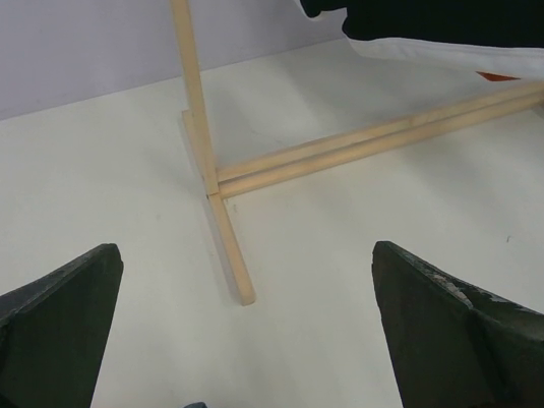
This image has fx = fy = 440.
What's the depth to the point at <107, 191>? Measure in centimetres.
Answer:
51.6
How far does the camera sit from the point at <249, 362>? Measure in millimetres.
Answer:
402
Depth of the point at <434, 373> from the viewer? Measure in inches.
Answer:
4.0
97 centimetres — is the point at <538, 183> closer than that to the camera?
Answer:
Yes.
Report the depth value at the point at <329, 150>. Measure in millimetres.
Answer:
529
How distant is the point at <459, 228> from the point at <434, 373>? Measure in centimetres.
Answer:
41.8
